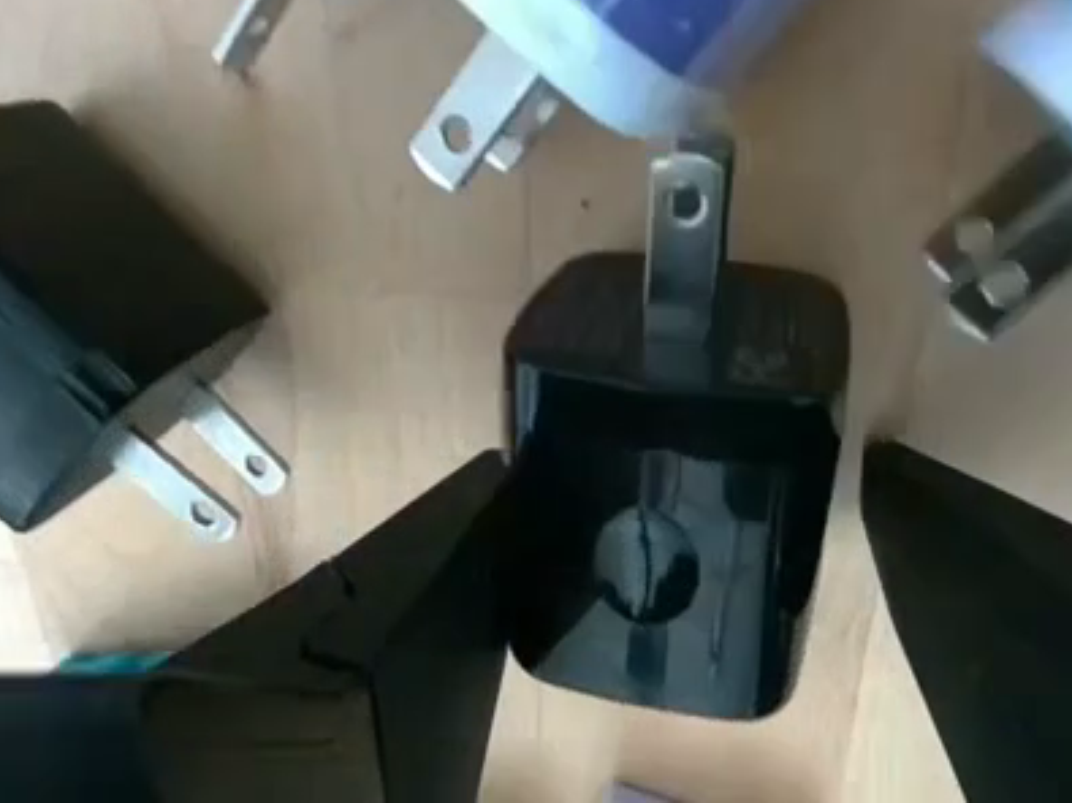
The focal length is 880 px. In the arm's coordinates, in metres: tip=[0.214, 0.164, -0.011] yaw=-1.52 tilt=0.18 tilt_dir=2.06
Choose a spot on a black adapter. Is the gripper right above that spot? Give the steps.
Black adapter: at (679, 486)
Spot straight below the gripper: (691, 476)
Gap right in the picture ≈ 0.001 m
Gap up in the picture ≈ 0.012 m
Picture right, in the arm's axes = (cos(yaw), sin(yaw)) = (cos(-1.52), sin(-1.52)) = (0.051, -0.999)
Picture up, in the arm's axes = (-sin(yaw), cos(yaw)) = (0.999, 0.051)
Move = gap right × picture right + gap up × picture up = 0.001 × (0.051, -0.999) + 0.012 × (0.999, 0.051) = (0.012, 0.000) m
New position = tip + move = (0.214, 0.164) + (0.012, 0.000) = (0.226, 0.164) m
Distance to move = √(0.012² + 0.000²) = 0.012 m
Lined up (within 0.02 m)? 0.012 < 0.02, so yes
